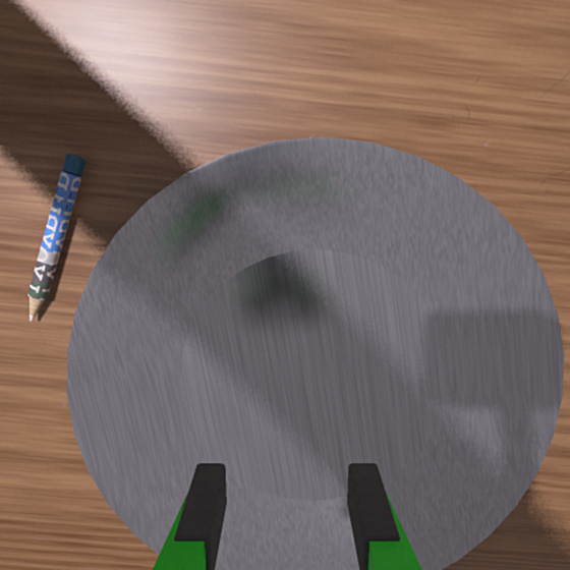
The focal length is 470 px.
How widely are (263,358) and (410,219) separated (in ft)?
0.342

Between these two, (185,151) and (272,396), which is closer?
(185,151)

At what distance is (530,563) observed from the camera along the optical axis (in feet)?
0.923

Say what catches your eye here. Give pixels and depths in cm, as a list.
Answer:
- pen (55, 231): 23.0 cm
- plate (317, 354): 25.0 cm

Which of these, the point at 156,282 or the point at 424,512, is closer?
the point at 156,282

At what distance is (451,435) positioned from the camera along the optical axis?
0.841 ft

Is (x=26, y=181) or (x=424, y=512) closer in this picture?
(x=26, y=181)

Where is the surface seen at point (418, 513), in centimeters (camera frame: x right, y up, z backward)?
(7.5, -12.7, -26.1)

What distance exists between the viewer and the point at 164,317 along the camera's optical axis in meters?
0.240

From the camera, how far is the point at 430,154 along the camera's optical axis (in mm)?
233

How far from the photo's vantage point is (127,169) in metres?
0.233

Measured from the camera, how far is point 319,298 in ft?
0.799

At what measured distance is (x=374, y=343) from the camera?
0.816 ft

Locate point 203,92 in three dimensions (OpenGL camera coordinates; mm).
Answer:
(-40, 94, -227)

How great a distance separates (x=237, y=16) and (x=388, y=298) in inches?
6.12

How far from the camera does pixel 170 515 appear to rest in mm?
255

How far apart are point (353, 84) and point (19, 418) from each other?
251 millimetres

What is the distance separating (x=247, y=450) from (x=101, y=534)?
0.341 feet
